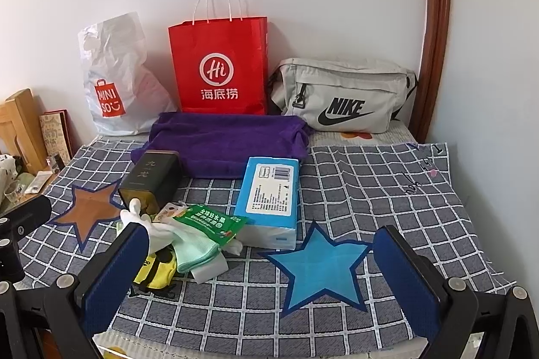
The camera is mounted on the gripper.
When packing a bag, which of the blue tissue pack or the grey Nike bag at <359, 97> is the less bulky item to fit in?
(1) the grey Nike bag (2) the blue tissue pack
Answer:
2
Say someone nudges the Miniso plastic bag at <126, 98> straight away from the middle of the picture. Would it slide left or right?
(1) left (2) right
Answer:
1
To push the grey Nike bag at <359, 97> out of the shot without it ever being centred, should the camera turn right or left?
(1) right (2) left
Answer:
2
Reading the photo left to right like a line of English text, do you come to the grey Nike bag at <359, 97> after or before the photo's centre?
(1) after (2) before
Answer:
1
